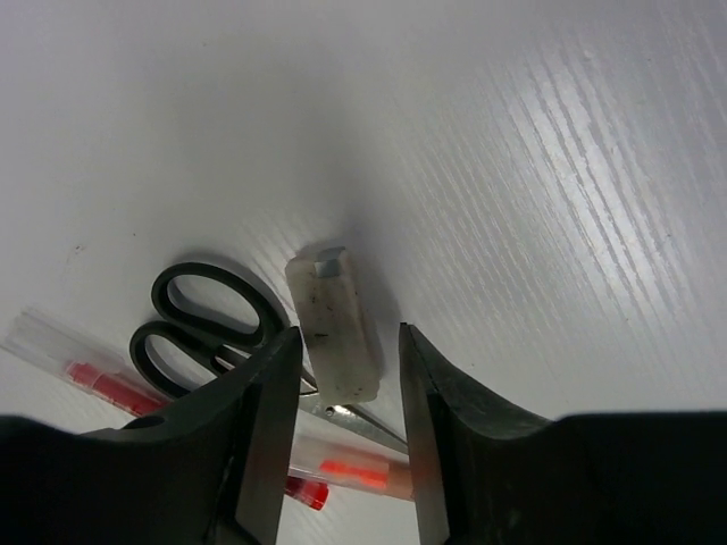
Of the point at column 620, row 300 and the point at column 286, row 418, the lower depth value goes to the point at column 286, row 418.
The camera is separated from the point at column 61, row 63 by 14 centimetres.
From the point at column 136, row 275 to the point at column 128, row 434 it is 11 centimetres.
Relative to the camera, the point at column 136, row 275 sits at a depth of 16 centimetres.
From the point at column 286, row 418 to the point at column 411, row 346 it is 4 centimetres.
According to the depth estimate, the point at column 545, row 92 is 13 centimetres from the camera.
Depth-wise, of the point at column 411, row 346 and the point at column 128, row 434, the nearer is the point at column 128, row 434.
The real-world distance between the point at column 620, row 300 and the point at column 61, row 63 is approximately 19 centimetres.
